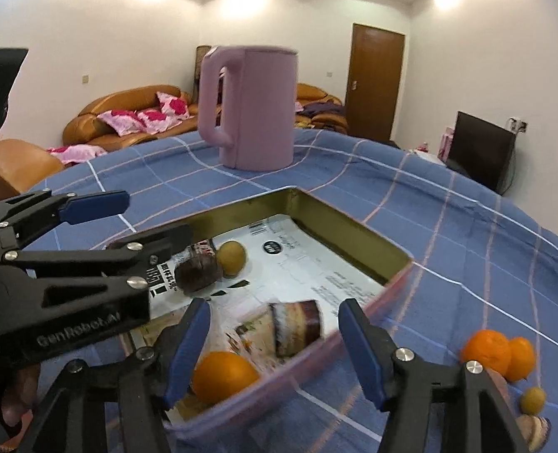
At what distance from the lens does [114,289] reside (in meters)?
0.07

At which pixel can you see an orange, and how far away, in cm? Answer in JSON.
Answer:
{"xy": [224, 377], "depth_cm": 10.7}

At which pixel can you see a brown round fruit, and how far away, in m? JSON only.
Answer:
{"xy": [197, 275], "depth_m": 0.174}

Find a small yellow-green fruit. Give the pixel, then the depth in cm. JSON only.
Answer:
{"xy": [231, 258], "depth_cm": 20.2}

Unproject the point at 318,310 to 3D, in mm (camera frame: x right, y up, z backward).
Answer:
(24, -51, -147)

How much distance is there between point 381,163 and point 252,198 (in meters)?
0.26

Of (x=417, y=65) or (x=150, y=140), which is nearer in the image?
(x=150, y=140)

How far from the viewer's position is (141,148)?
0.41 metres

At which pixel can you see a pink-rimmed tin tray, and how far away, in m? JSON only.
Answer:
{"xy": [353, 237], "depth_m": 0.225}

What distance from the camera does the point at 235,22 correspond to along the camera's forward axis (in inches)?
129.56

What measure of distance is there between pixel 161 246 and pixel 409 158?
402mm

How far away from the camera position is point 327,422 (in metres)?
0.11

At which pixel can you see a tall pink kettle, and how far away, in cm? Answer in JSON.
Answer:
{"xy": [253, 108], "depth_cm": 37.1}

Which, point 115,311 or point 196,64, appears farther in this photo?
point 196,64

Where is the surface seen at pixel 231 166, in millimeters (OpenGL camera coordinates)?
(-80, 102, -423)

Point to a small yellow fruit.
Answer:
(532, 402)

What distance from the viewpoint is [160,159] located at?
40.7cm

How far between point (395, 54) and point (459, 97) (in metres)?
2.12

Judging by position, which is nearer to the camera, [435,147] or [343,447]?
[343,447]

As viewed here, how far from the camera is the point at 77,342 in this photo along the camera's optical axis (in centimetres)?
6.2

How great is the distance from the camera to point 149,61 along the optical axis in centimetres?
260.1

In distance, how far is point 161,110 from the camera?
2.54 m

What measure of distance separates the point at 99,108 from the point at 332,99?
10.250 feet
